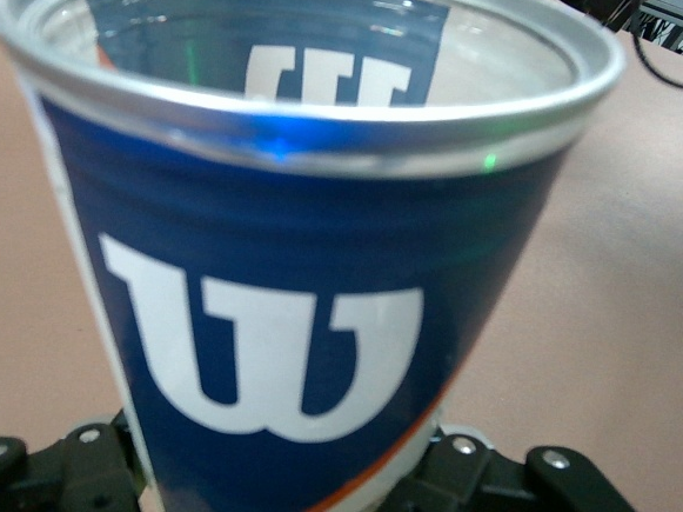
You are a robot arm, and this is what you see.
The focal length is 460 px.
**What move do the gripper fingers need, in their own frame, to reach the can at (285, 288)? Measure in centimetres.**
right by 0.7, up by 6.2, back by 8.9

